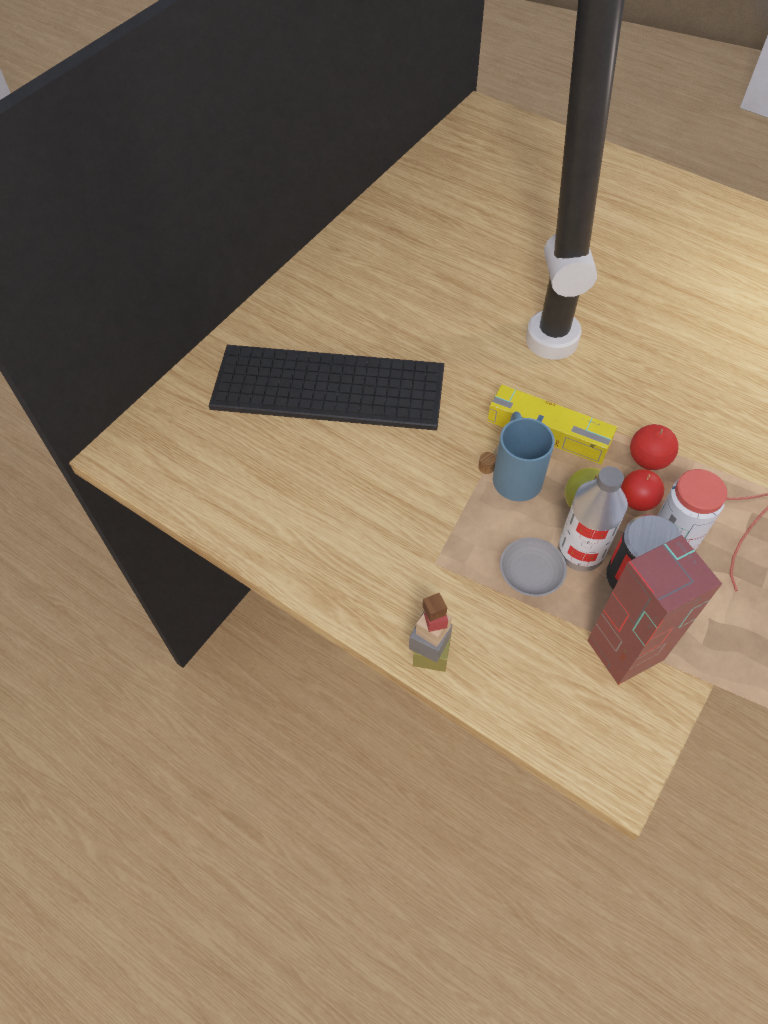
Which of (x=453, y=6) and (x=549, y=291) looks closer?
(x=549, y=291)

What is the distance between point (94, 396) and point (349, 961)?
1.184 meters

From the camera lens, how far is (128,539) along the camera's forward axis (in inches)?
57.78

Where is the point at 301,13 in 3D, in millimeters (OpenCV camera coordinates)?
(-119, -719, 1177)

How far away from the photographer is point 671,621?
89.7 cm

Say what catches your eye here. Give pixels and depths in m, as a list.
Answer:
- box [652, 608]: 0.879 m

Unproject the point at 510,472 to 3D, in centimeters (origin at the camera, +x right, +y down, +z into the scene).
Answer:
(17.6, -5.5, 113.6)

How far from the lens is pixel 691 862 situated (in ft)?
5.565

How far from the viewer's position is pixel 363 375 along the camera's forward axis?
1.297 metres

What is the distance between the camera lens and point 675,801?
1.761 metres

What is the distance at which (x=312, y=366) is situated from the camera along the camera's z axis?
1.306m

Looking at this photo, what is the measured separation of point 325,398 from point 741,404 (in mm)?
652

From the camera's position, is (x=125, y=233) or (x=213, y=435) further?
(x=213, y=435)

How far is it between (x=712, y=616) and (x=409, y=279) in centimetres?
75.7

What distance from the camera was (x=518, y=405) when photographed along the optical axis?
48.39 inches

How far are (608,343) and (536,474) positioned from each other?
13.86 inches

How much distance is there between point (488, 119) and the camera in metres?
1.681

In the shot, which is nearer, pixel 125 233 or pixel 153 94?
pixel 153 94
